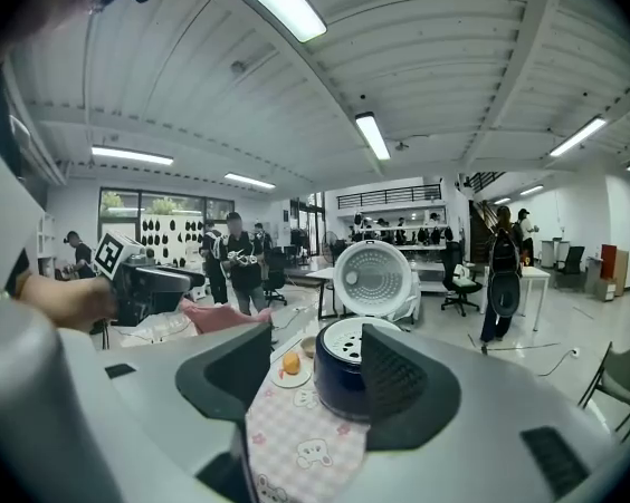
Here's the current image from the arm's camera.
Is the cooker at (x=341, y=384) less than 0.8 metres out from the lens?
yes

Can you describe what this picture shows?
A gripper reaches over a table with a checkered cloth, an open rice cooker and a plate holding an orange-yellow item, while several people stand around a large bright workspace behind it.

